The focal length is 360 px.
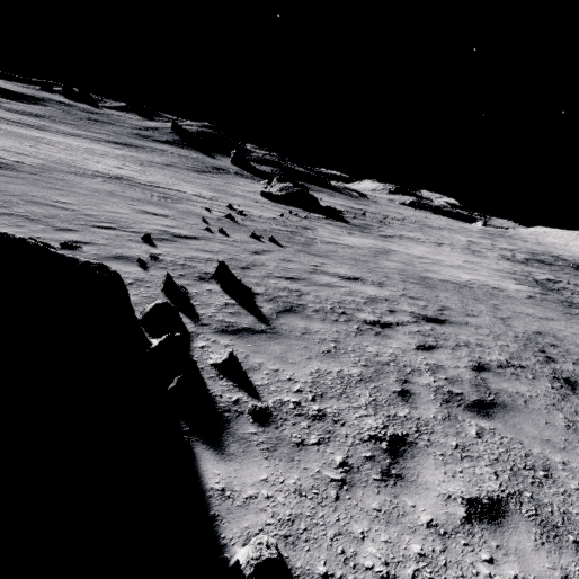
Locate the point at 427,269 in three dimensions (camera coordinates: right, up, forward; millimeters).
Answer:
(6663, 960, 16927)

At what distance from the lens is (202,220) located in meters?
14.9

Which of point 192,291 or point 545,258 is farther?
point 545,258

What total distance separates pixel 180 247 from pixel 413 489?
28.6 ft

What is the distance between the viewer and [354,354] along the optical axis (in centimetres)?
648

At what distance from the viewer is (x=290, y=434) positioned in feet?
13.4

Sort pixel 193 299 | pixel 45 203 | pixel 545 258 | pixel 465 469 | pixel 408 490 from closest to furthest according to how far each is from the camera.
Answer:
pixel 408 490 < pixel 465 469 < pixel 193 299 < pixel 45 203 < pixel 545 258

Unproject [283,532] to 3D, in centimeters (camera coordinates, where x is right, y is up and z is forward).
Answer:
(-4, -194, 296)

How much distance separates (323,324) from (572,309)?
14842mm

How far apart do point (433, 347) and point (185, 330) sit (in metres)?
5.13

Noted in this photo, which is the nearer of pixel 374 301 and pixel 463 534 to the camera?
pixel 463 534

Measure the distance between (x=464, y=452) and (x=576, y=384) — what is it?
16.6ft

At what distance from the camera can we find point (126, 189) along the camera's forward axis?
17.7m

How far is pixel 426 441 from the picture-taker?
4528 millimetres

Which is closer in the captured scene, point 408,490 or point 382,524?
point 382,524

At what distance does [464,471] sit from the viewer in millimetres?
4136

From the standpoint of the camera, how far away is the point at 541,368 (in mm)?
7956

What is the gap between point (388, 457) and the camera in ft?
13.4

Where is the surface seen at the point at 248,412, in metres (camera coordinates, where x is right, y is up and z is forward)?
(-0.46, -1.42, 4.26)

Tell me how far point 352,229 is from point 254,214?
1030 centimetres

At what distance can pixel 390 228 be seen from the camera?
34.2 metres

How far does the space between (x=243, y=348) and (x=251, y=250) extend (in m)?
6.82

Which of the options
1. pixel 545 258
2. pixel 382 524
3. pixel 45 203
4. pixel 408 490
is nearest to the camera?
pixel 382 524
